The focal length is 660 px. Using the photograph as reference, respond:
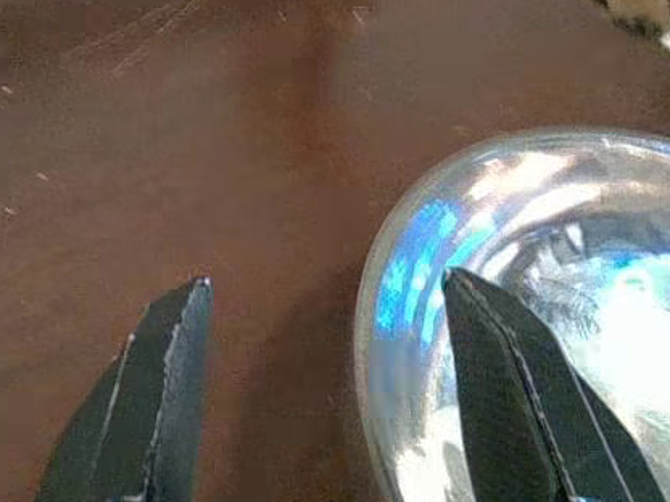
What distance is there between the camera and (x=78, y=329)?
216mm

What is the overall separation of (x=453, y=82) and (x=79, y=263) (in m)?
0.21

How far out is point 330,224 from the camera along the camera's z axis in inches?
10.49

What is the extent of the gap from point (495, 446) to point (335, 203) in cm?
19.2

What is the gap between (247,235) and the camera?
0.26 m

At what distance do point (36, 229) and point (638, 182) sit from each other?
8.18 inches

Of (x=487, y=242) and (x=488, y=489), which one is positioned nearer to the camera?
(x=488, y=489)

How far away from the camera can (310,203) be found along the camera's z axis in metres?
0.27

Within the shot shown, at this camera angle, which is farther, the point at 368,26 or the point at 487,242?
the point at 368,26

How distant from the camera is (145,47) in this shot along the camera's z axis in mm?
333

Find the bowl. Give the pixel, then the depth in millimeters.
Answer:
(588, 311), 205 millimeters

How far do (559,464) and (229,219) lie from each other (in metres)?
0.20

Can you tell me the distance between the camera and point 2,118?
11.05 inches

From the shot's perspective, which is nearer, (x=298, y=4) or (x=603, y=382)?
(x=603, y=382)

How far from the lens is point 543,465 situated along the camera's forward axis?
7.6cm

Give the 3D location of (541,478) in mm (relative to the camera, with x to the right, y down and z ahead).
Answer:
(22, 25, 76)

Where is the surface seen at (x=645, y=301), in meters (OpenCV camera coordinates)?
(0.093, 0.015, 0.208)

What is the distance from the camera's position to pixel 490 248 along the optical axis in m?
0.19
